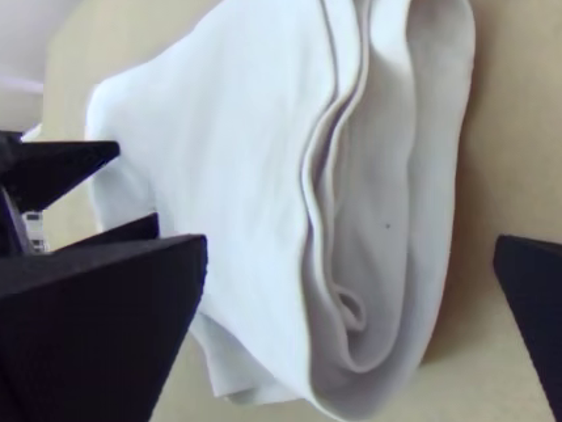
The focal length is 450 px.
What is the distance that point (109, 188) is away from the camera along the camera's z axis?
1.037 ft

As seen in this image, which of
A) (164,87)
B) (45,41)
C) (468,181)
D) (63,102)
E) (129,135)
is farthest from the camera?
(45,41)

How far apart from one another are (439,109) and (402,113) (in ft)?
0.079

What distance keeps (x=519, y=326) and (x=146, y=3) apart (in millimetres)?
407

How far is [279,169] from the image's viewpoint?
15.7cm

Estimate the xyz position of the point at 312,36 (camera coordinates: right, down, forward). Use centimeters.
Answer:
(1.0, -5.9, 14.4)

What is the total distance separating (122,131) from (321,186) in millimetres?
200

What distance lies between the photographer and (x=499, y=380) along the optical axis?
0.534 ft

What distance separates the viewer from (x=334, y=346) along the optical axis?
0.527 ft

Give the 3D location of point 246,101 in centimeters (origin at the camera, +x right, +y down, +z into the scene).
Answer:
(-1.4, -4.3, 17.6)

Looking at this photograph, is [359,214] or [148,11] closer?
[359,214]

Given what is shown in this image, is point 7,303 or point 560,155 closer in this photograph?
point 7,303

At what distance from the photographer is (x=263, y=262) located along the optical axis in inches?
6.54

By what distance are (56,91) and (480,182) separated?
2.117 feet

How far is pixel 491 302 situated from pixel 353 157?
84mm

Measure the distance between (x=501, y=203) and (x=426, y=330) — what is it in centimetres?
5.7

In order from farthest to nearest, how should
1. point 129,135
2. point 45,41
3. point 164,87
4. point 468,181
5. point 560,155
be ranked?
point 45,41
point 129,135
point 164,87
point 468,181
point 560,155

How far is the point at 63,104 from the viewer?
1.914 ft

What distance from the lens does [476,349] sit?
0.558 ft

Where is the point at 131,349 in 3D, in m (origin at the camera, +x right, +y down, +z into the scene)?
(-0.028, 0.026, 0.077)

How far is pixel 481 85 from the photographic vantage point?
16.1 centimetres

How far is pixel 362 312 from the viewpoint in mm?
166

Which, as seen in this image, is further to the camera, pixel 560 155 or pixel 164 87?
pixel 164 87
